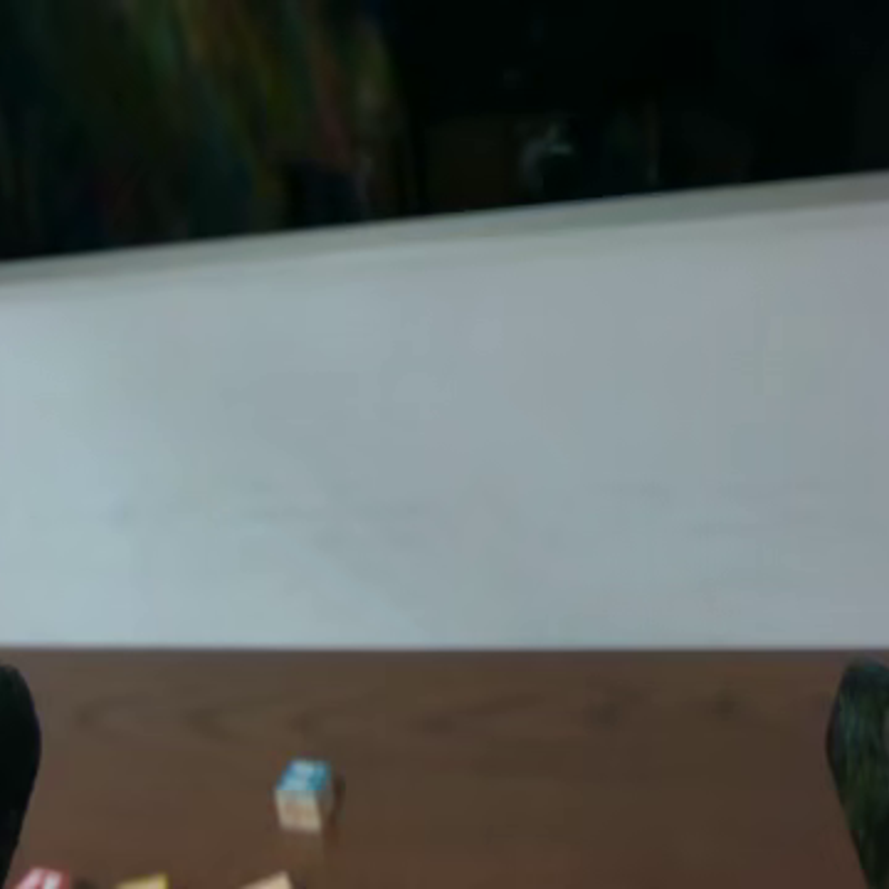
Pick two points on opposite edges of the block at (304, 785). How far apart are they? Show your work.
True size ≈ 4.7 cm
Edge pixels: (304, 759), (304, 830)
Size in pixels = 830 - 759 = 71 px
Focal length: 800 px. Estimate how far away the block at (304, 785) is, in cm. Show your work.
Distance from the camera = focal length * true size / size in pixels = 800 * 4.7 / 71 = 53.0 cm
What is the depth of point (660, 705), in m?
0.629
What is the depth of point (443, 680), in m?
0.695
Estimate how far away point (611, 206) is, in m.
0.593
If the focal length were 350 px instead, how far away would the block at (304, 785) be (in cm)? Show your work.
Distance from the camera = focal length * true size / size in pixels = 350 * 4.7 / 71 = 23.2 cm
